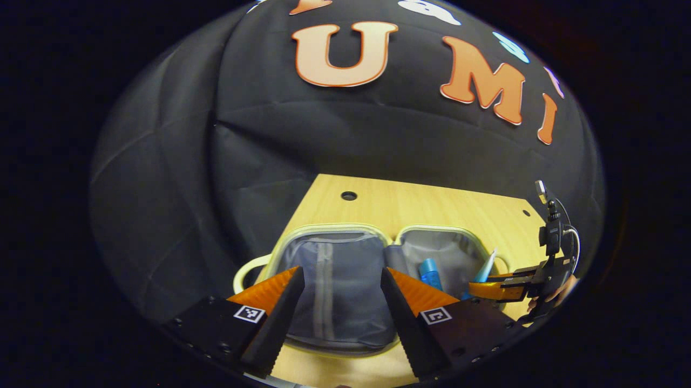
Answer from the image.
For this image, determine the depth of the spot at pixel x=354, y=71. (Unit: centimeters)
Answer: 35.0
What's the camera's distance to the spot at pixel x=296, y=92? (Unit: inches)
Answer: 16.3
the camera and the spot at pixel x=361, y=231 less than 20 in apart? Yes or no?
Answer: Yes.
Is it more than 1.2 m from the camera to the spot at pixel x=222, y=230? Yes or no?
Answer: No.
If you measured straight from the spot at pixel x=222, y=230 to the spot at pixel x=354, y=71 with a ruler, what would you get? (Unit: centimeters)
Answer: 85.7
